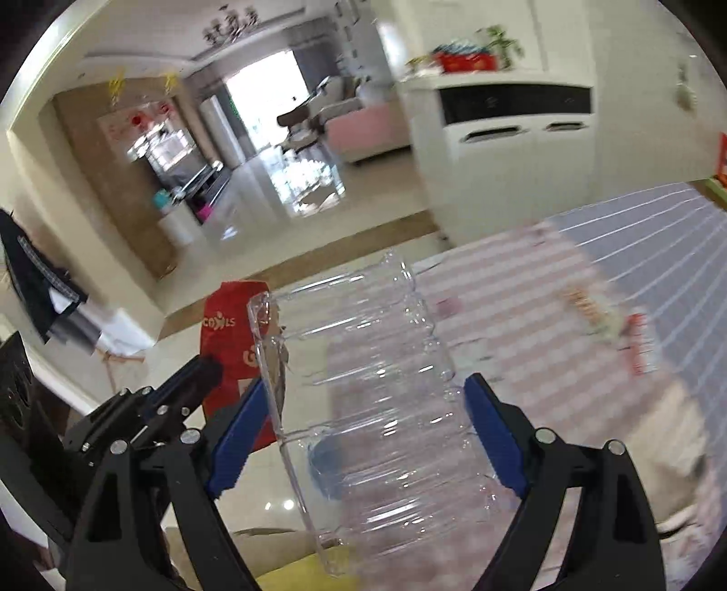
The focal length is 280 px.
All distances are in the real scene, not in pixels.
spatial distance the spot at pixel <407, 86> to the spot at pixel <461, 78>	24.3 centimeters
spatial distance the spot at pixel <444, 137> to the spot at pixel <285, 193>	214.6 centimeters
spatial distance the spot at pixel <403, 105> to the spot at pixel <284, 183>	206.3 centimeters
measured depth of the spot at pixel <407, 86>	81.5 centimeters
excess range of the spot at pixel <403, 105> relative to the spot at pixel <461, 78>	44.4 centimeters
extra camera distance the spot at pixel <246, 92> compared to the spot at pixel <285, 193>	116.4 centimeters
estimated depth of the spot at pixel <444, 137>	81.4 centimeters
